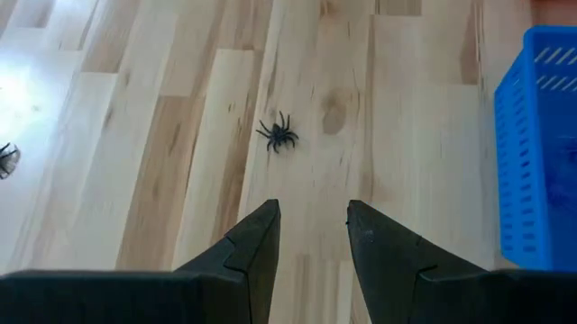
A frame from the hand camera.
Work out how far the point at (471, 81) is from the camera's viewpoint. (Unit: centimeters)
That's 23.2 cm.
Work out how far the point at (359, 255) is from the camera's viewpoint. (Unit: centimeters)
That's 9.1 cm.
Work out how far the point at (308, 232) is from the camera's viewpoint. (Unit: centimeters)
That's 21.3 cm.
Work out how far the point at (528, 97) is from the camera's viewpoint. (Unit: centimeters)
That's 16.9 cm.
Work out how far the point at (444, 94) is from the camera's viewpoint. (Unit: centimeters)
That's 23.1 cm.
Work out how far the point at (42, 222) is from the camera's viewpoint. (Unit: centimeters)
That's 23.3 cm.
